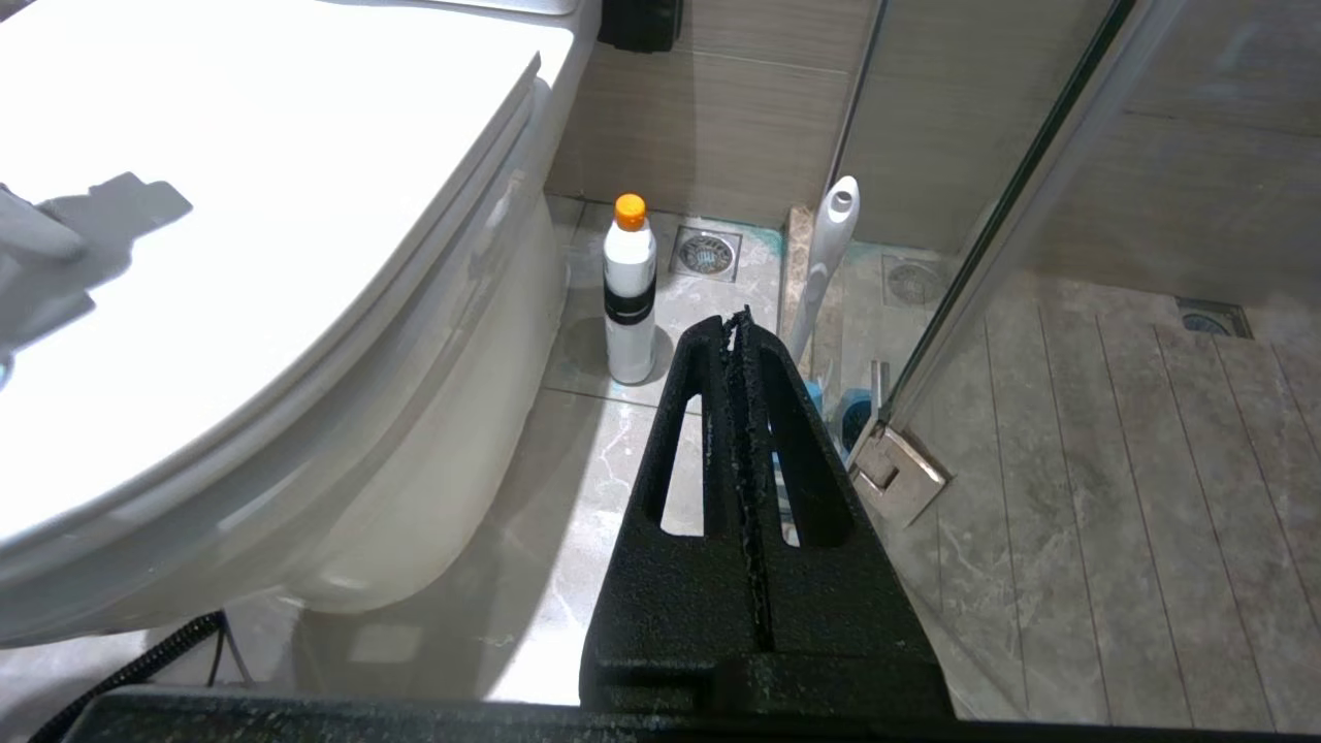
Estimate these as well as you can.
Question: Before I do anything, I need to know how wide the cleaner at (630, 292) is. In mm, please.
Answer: Approximately 60 mm.

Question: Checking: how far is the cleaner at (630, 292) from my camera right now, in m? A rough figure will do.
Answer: The cleaner at (630, 292) sits about 0.74 m away.

